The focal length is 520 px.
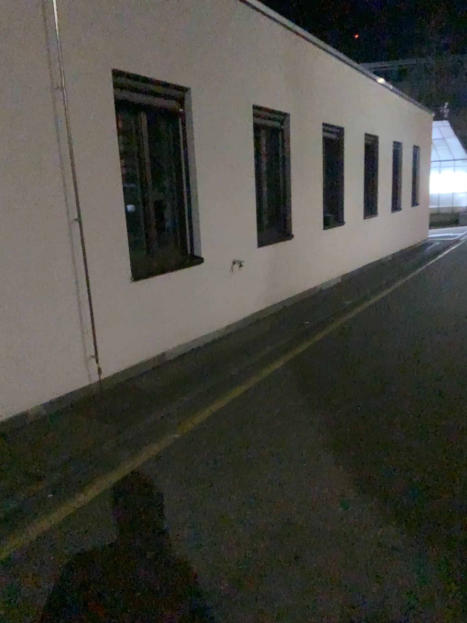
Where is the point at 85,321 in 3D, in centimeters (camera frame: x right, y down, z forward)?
(-117, 13, 411)

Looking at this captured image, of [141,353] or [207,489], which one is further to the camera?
[141,353]

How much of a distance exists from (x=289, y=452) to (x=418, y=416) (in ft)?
3.41

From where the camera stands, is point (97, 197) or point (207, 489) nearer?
point (207, 489)

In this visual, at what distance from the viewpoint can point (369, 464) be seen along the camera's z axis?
9.87 feet

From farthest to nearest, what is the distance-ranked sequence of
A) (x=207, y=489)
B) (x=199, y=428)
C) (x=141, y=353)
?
(x=141, y=353) > (x=199, y=428) > (x=207, y=489)

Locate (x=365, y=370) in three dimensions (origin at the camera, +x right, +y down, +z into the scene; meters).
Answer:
(1.19, 0.59, 4.64)

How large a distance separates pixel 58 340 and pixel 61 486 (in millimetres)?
1274

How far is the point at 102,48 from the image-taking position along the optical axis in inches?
160

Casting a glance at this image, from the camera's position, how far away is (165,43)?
4.84m

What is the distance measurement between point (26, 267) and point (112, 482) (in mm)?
1591

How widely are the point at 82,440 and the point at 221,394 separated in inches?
48.7

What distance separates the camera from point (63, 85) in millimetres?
3746

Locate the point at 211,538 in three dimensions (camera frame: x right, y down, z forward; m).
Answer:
(-0.10, 1.10, 2.43)

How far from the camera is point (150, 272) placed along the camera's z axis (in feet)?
16.0

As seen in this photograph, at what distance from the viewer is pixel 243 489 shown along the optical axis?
9.30 ft

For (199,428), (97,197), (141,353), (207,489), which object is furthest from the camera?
(141,353)

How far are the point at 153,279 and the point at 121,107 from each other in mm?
1553

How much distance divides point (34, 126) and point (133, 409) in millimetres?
2146

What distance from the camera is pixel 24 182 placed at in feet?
11.5

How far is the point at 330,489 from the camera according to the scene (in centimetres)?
278

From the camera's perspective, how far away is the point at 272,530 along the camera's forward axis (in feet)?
8.05
